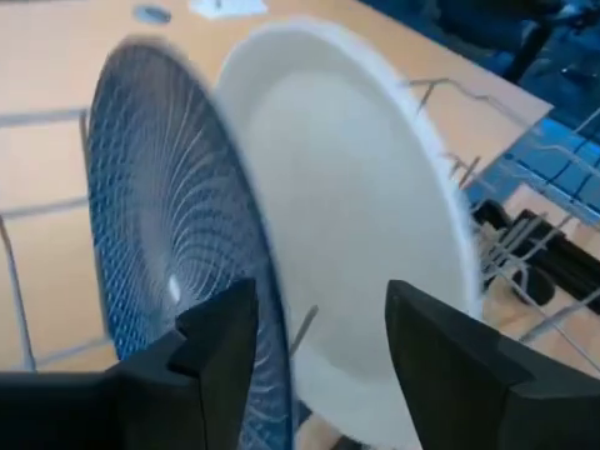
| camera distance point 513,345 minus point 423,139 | -8.0 cm |
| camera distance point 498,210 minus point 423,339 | 47.4 cm |
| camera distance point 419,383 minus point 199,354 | 2.0 cm |
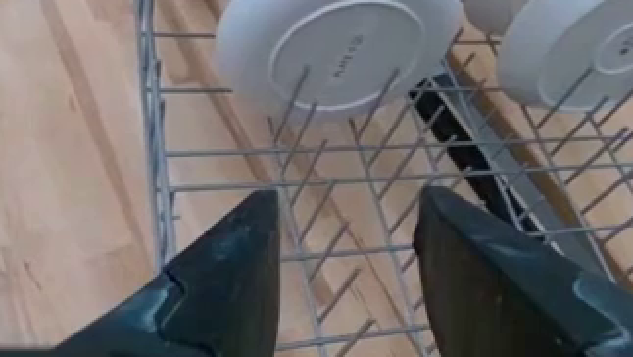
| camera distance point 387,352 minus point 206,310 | 44.9 cm |
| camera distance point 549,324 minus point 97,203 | -44.8 cm |
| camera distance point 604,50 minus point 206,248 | 43.1 cm |
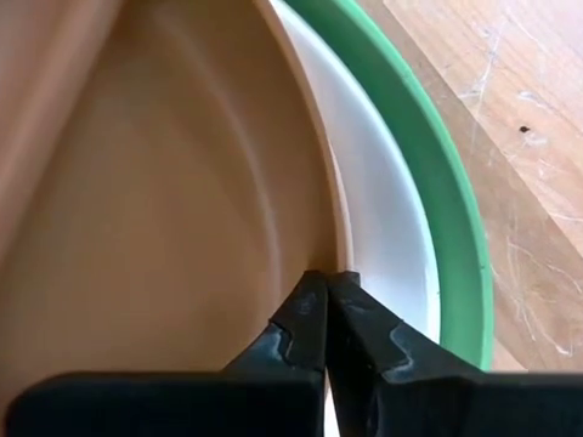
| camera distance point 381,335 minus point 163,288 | -6.4 cm |
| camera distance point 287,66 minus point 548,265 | -4.0 cm |
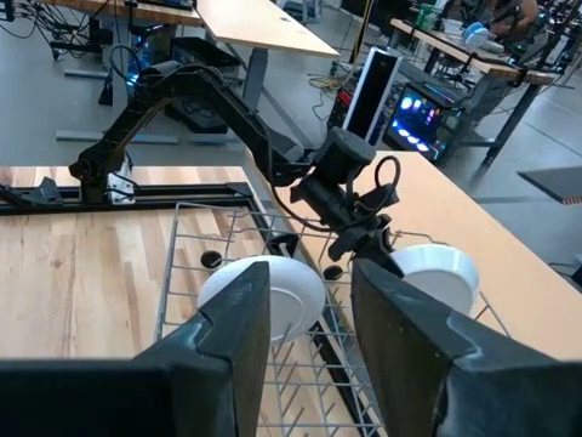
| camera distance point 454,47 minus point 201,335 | 305.4 cm |
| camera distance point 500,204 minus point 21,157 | 105.3 cm |
